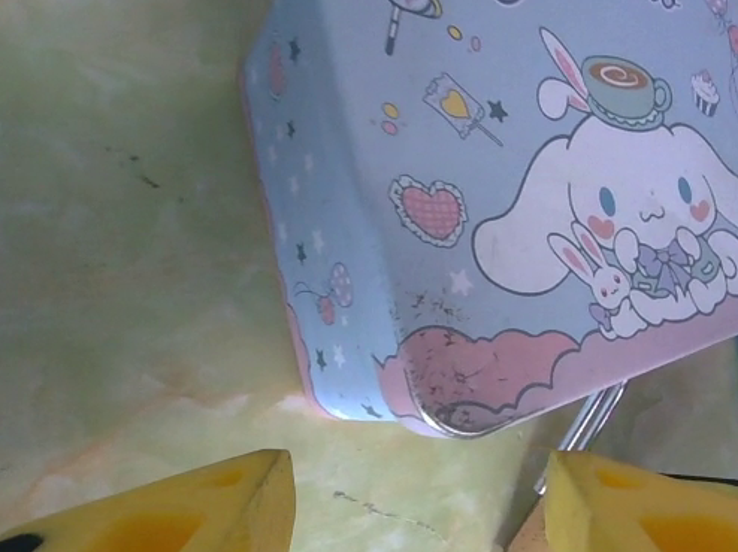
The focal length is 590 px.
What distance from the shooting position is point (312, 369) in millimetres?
174

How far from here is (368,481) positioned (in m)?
0.189

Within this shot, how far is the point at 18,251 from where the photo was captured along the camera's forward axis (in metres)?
0.161

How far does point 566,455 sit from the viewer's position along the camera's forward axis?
0.086 m

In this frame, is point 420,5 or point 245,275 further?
point 245,275

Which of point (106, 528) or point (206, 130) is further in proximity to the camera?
point (206, 130)

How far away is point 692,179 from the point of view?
169mm

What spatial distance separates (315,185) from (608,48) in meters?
0.095

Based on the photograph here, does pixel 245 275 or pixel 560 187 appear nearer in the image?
pixel 560 187

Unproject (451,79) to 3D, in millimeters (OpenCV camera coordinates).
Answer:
(20, -47, 137)

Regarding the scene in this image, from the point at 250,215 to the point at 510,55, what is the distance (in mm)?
93

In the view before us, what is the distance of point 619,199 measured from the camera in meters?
0.154

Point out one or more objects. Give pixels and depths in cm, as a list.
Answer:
- padlock [532,548]: 20.8 cm

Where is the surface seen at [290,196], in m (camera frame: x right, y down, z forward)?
(-0.022, -0.022, 0.165)

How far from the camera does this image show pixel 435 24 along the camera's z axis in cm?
13.8

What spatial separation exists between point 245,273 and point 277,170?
0.113ft

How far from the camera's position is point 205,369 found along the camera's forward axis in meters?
0.175

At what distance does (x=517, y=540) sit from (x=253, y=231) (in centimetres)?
14.1
